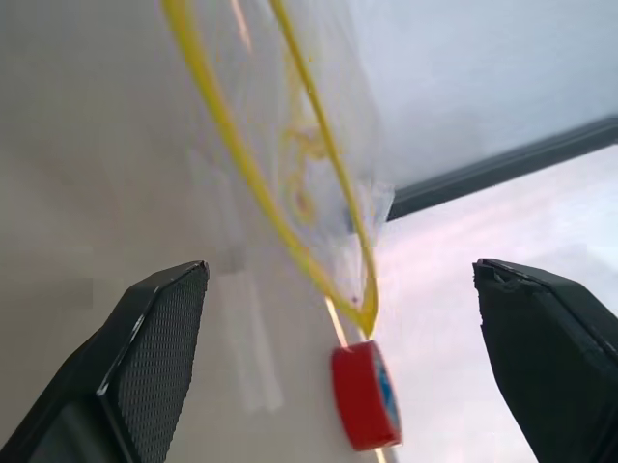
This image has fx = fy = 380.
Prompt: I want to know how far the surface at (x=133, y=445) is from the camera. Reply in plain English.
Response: 61 mm, roughly.

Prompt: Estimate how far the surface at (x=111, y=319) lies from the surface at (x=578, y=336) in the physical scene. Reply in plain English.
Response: 81 mm

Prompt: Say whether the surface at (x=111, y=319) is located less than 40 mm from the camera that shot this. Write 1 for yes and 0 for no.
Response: 0

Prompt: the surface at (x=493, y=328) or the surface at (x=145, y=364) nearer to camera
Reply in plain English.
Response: The nearer one is the surface at (x=145, y=364).

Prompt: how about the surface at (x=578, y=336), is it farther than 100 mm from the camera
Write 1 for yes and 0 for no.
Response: 0

